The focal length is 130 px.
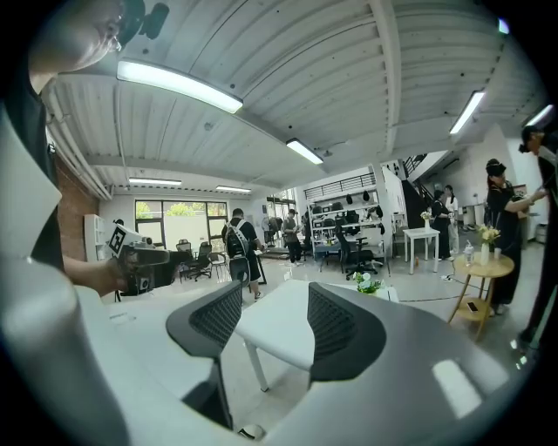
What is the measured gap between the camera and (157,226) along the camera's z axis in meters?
3.704

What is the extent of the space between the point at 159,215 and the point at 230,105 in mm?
4669

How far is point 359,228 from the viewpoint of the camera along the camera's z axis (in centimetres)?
414.9

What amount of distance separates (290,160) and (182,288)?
4.288 metres

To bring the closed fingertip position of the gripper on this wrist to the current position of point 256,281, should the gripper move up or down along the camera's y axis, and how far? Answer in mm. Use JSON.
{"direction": "down", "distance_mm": 972}

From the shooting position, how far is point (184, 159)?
2323 mm

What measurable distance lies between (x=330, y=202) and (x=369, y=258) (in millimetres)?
2143

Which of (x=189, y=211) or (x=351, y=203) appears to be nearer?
(x=351, y=203)

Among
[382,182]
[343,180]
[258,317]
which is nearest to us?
[258,317]

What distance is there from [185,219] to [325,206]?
16.253 feet

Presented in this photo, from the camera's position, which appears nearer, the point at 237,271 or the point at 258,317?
the point at 258,317

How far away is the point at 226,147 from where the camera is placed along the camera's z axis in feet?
7.475

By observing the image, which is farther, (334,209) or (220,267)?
(220,267)

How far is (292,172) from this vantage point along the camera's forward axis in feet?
13.454

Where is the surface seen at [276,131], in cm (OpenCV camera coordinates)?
(0.7, -147.1, 199.1)

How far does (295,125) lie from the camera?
1923 mm

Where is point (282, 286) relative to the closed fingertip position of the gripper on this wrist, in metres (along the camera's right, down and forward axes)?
(0.051, 0.473, 0.862)

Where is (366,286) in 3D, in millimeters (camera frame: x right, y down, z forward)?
(420, 313, 507)

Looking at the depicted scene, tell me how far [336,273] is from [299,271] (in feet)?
3.125

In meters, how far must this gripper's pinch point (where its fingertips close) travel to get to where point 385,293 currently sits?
0.875

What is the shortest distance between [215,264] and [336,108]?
4.408 metres

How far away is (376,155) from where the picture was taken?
2945 mm

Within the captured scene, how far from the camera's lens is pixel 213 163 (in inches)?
108.42

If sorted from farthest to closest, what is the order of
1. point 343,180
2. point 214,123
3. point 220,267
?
point 343,180, point 220,267, point 214,123

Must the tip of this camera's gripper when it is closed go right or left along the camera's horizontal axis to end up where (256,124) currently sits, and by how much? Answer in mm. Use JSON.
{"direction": "left", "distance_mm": 274}

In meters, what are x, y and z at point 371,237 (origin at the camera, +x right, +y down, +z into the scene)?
(2.186, 0.419, 2.631)

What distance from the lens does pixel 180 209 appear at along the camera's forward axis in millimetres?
4312
